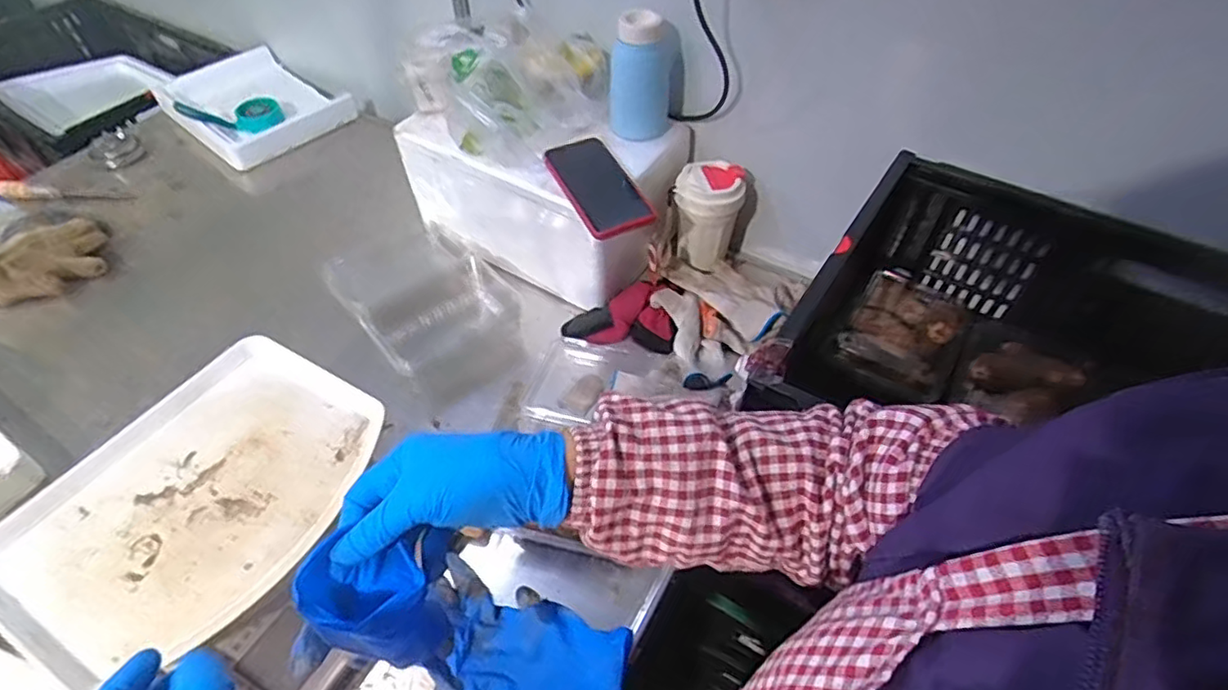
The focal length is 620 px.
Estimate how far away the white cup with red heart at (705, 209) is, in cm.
82.4
